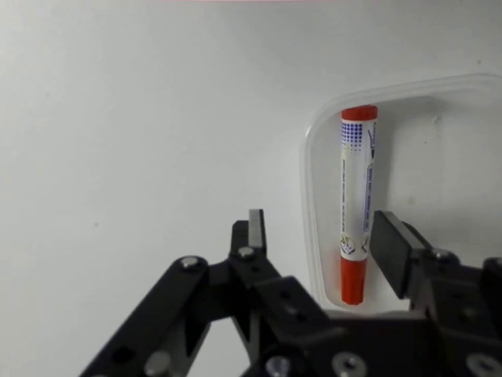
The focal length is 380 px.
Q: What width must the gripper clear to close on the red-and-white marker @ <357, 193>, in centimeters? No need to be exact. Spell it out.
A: two centimetres
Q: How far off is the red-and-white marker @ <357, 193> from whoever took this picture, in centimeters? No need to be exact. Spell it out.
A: twenty-three centimetres
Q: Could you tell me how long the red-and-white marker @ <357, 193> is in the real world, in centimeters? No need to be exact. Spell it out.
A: thirteen centimetres
